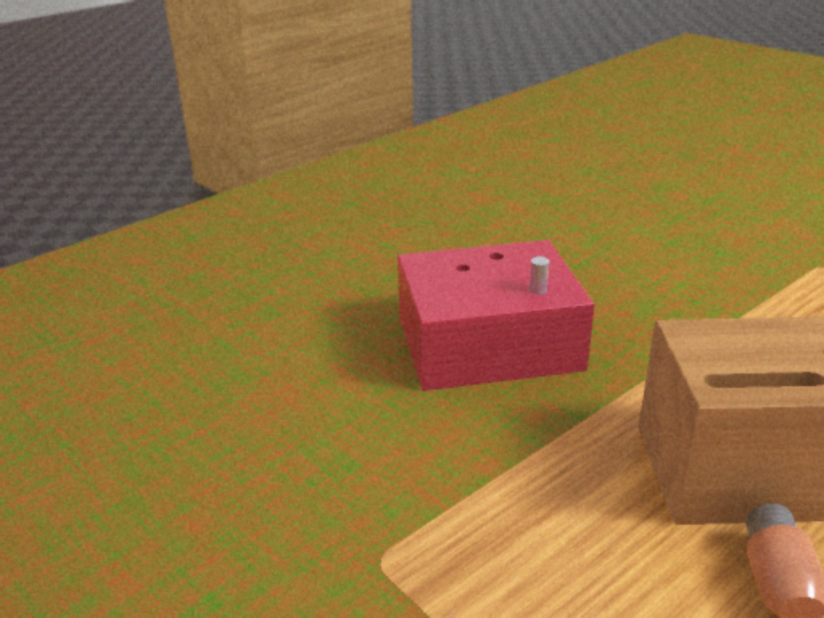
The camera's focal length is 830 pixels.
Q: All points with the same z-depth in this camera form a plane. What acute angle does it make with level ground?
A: 59 deg
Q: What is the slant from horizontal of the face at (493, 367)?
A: 90 deg
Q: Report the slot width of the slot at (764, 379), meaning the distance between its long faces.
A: 8 mm
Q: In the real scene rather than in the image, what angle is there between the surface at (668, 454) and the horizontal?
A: 90 deg
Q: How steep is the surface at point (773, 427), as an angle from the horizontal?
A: 90 deg
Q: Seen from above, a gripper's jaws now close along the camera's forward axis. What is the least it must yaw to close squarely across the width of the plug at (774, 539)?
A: 84 deg
